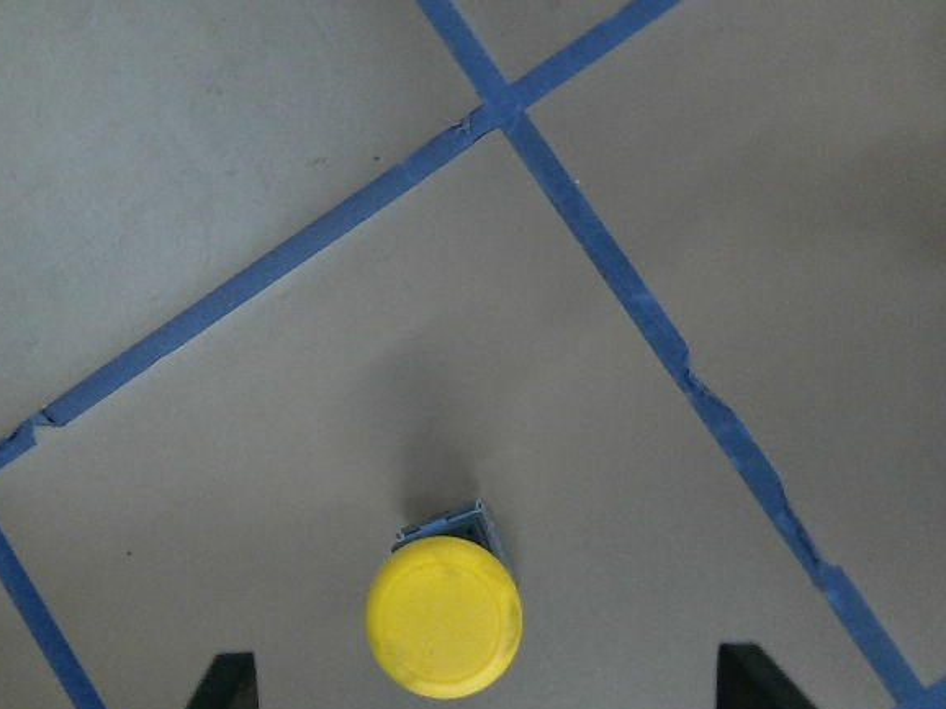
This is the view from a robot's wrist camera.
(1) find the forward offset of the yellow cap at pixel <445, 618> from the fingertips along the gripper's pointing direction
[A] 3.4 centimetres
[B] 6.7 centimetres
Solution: [A] 3.4 centimetres
